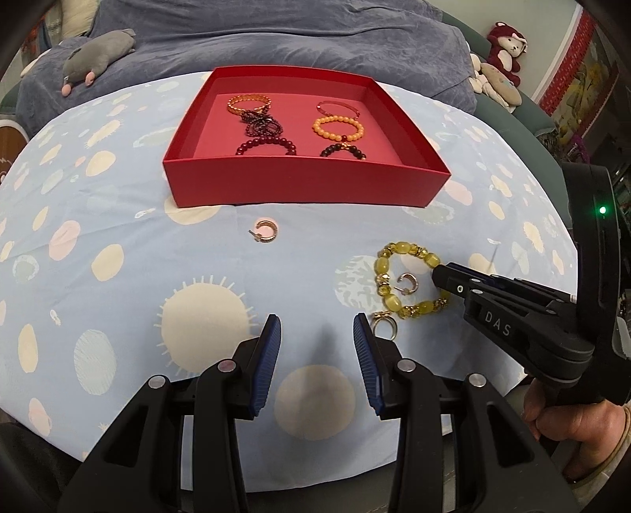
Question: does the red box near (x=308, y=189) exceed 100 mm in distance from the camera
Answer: Yes

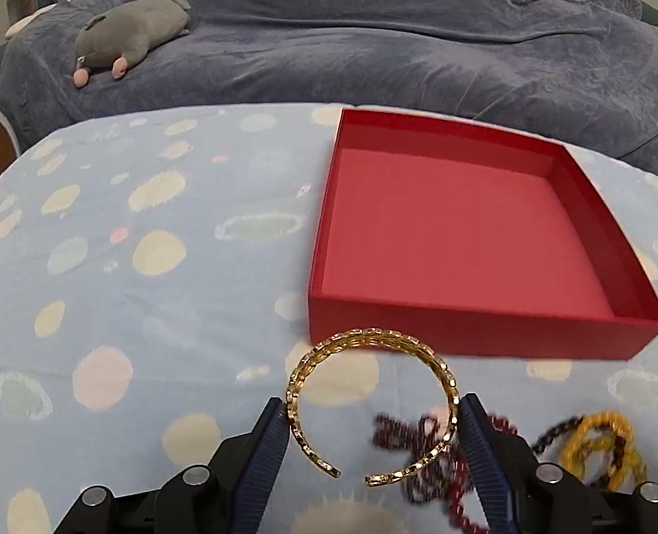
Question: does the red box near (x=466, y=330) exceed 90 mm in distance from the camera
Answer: Yes

